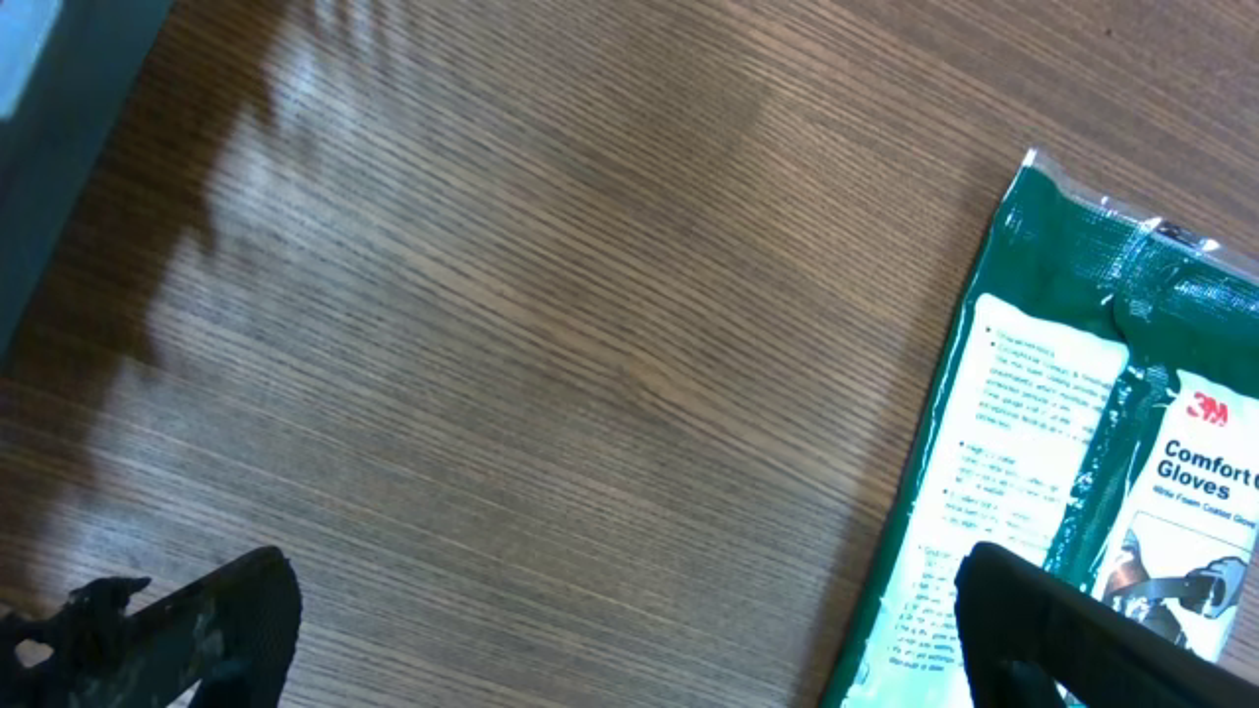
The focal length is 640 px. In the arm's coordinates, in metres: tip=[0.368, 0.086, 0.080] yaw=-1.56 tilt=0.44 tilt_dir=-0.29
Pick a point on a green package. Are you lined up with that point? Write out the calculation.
Green package: at (1086, 455)
Spot straight below the gripper: (583, 457)
Offset right in the picture ≈ 0.160 m
Offset up in the picture ≈ -0.001 m
Picture right, in the arm's axes = (cos(yaw), sin(yaw)) = (cos(-1.56), sin(-1.56)) = (0.011, -1.000)
Picture up, in the arm's axes = (-sin(yaw), cos(yaw)) = (1.000, 0.011)
Move = offset right × picture right + offset up × picture up = 0.160 × (0.011, -1.000) + (-0.001) × (1.000, 0.011) = (0.001, -0.160) m
Goal = tip + move = (0.368, 0.086) + (0.001, -0.160) = (0.369, -0.074) m
Length of the move = √(0.001² + (-0.160)²) = 0.160 m
Lined up (within 0.02 m)? 0.160 ≥ 0.02, so no
